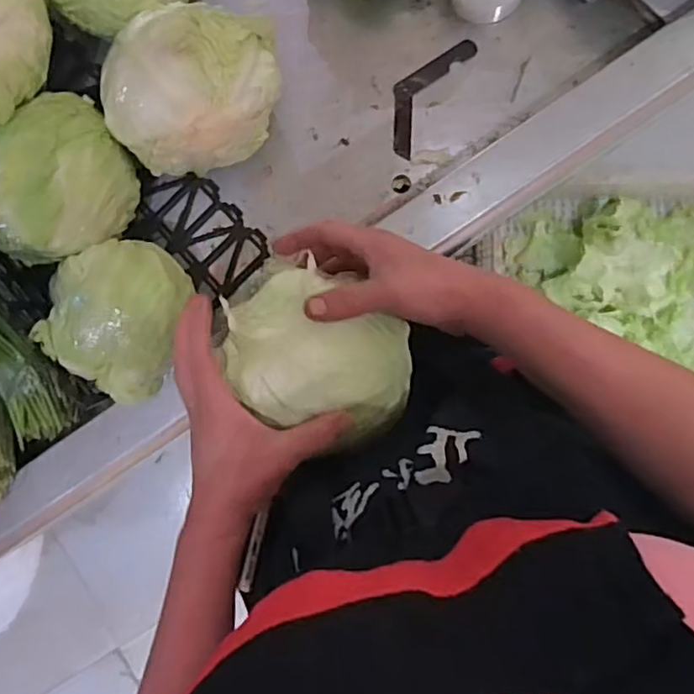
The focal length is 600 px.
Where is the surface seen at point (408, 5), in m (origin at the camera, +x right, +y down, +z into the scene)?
(0.062, -0.340, 0.569)

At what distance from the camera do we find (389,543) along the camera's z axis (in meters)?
0.368

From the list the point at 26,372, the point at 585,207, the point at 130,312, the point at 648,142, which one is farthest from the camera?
the point at 648,142

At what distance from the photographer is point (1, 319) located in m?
0.508

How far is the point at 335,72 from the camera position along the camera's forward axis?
0.574 meters

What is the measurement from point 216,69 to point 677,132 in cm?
125.6

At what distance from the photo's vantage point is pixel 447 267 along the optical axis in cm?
41.0

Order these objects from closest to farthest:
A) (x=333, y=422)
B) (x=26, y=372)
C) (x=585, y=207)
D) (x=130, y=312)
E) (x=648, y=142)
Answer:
(x=333, y=422)
(x=130, y=312)
(x=26, y=372)
(x=585, y=207)
(x=648, y=142)

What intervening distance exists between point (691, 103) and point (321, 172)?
110.2 cm

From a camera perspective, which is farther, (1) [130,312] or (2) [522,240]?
(2) [522,240]

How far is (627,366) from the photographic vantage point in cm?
37.2

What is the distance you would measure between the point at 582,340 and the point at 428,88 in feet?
1.047

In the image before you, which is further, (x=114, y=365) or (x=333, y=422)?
(x=114, y=365)

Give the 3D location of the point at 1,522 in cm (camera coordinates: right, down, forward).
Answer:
(-34.0, 17.1, 57.3)

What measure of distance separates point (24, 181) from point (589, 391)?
16.76 inches

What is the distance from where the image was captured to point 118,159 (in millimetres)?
484

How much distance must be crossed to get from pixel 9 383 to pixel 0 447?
5.9 cm

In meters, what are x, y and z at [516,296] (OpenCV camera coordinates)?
(0.103, -0.035, 0.398)

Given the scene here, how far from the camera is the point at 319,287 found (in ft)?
1.407

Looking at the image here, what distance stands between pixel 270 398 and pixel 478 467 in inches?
5.44

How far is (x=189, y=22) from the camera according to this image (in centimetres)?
42.9

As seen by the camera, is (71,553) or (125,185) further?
(71,553)

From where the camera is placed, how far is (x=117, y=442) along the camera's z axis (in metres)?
0.549
